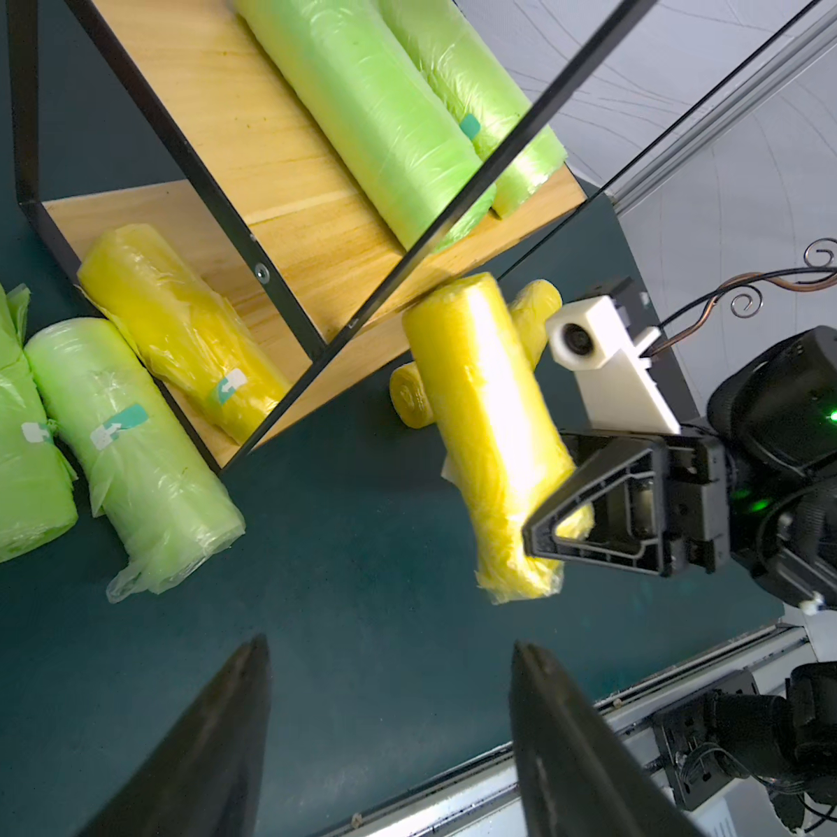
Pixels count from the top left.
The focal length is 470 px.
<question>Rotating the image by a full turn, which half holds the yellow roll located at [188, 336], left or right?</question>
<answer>Left.</answer>
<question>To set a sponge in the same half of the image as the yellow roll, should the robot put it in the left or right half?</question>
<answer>Left.</answer>
